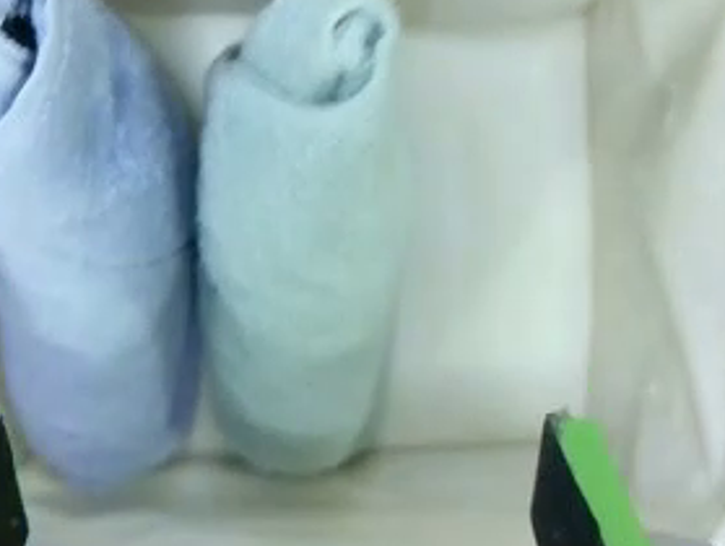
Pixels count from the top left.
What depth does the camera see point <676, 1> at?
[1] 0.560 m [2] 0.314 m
2

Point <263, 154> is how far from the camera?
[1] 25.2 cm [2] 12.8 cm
1

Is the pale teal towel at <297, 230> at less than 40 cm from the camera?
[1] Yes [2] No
1

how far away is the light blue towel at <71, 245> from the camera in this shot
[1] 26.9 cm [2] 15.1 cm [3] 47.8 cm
1

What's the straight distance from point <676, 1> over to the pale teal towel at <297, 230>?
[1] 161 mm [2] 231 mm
1

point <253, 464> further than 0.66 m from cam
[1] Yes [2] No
2

